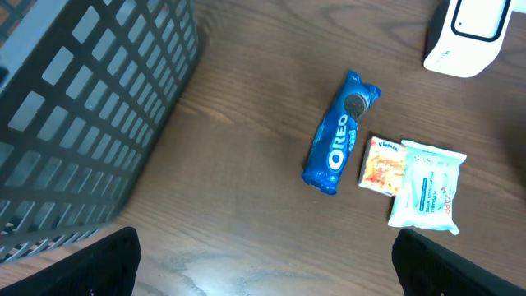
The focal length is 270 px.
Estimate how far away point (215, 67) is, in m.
0.44
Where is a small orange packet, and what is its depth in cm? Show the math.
Location: (384, 159)
Endpoints: (378, 191), (389, 141)
Size in the image = sqrt((389 - 378)^2 + (191 - 141)^2) = 51 px
Physical size ≈ 7.1 cm
Depth = focal length * physical size / size in the image = 270 * 7.1 / 51 = 37.6 cm
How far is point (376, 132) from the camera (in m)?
0.41
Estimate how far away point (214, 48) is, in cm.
45.3
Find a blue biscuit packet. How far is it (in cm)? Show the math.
Location: (334, 139)
Endpoints: (315, 186), (362, 82)
Size in the image = sqrt((362 - 315)^2 + (186 - 82)^2) = 114 px
Physical size ≈ 17.4 cm
Depth = focal length * physical size / size in the image = 270 * 17.4 / 114 = 41.2 cm
